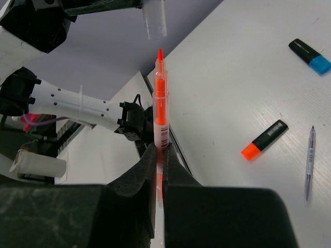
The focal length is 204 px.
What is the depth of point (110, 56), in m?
0.714
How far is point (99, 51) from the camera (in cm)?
68.7
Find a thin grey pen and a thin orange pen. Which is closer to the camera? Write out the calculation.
Thin grey pen: pixel (309, 163), depth ~ 36.3 cm
Thin orange pen: pixel (161, 111), depth ~ 12.0 cm
Comparison: 12.0 < 36.3
Answer: thin orange pen
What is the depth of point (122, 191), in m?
0.067
